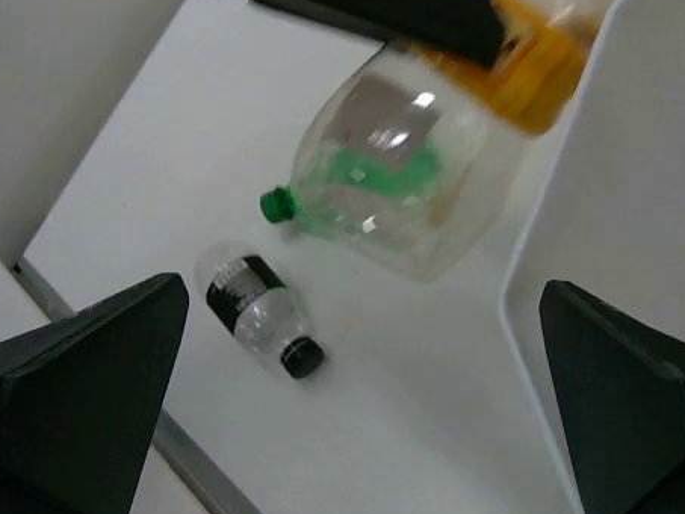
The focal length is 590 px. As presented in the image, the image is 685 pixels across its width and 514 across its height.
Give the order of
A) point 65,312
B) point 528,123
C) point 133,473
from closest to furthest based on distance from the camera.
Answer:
point 133,473, point 528,123, point 65,312

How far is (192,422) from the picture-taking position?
55.5cm

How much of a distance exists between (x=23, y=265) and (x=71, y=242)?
96 mm

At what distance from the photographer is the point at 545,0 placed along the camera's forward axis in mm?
166

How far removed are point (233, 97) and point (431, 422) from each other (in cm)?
42.6

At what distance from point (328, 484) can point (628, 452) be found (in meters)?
0.398

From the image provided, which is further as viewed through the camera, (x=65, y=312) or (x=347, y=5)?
(x=65, y=312)

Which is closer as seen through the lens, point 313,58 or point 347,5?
point 347,5

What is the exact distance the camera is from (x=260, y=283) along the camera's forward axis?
0.492 metres

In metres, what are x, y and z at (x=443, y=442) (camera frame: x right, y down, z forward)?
(0.073, 0.133, 0.426)

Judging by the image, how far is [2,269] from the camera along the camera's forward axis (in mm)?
786

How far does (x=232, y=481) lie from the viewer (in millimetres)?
514

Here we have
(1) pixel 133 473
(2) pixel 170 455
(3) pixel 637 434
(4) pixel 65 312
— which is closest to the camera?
(3) pixel 637 434

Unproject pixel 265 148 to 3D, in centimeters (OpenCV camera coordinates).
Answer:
(-7.9, -11.2, 61.7)

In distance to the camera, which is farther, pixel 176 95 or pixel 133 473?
pixel 176 95

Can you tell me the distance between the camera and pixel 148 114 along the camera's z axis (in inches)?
29.45

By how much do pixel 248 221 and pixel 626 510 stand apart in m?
0.525

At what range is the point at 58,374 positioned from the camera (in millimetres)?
98

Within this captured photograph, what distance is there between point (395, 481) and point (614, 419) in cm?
36.1

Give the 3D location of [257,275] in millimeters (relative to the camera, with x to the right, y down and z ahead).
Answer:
(-69, 15, 496)

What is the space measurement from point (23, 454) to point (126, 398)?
0.033 m

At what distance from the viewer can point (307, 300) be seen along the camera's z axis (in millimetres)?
529

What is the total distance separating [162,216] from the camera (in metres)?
0.670
